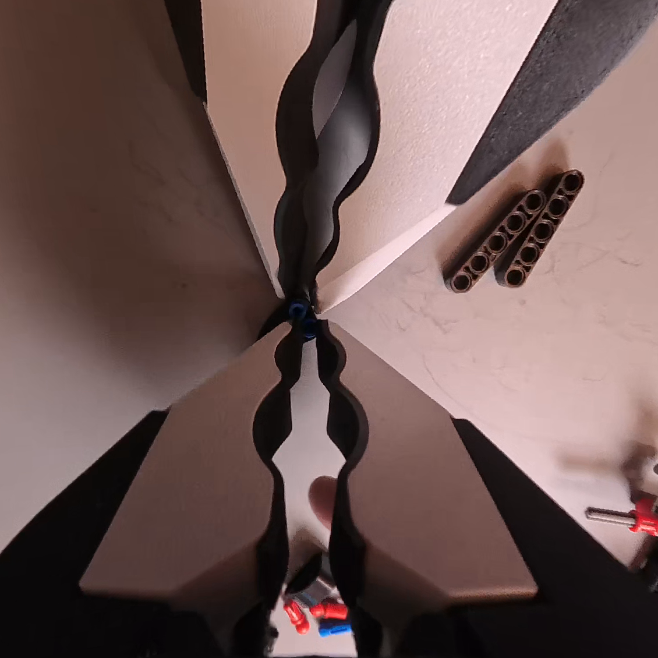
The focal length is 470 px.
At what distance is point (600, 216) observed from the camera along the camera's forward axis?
161 millimetres

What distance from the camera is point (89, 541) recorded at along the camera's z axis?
0.216 feet

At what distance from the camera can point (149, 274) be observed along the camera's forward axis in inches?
6.37

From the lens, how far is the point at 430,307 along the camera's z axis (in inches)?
6.49

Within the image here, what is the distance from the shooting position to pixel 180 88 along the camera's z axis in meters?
0.153

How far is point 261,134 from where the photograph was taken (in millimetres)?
111

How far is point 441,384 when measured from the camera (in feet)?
0.555

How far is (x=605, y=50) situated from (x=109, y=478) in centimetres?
10.6

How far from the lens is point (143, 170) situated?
6.18 inches

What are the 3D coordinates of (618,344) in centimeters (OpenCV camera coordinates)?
(10.1, 0.6, 16.8)

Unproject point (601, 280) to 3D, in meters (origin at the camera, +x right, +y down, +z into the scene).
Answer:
(0.092, -0.015, 0.164)

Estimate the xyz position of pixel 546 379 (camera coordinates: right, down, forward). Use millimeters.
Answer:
(77, 19, 169)

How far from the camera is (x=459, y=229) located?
0.161 metres
